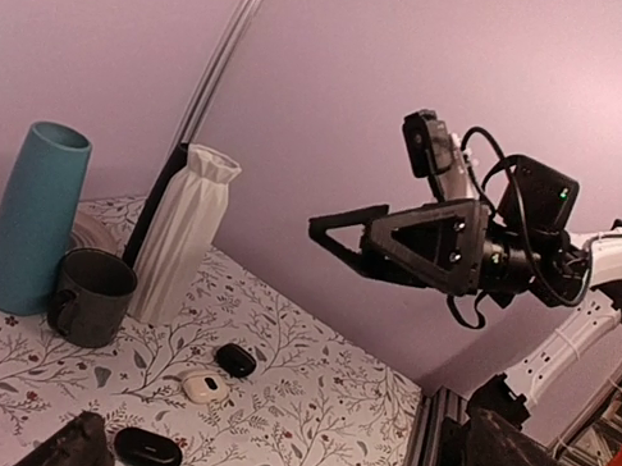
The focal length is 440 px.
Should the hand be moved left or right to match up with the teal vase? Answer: Left.
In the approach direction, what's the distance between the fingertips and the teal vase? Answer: Approx. 296 mm.
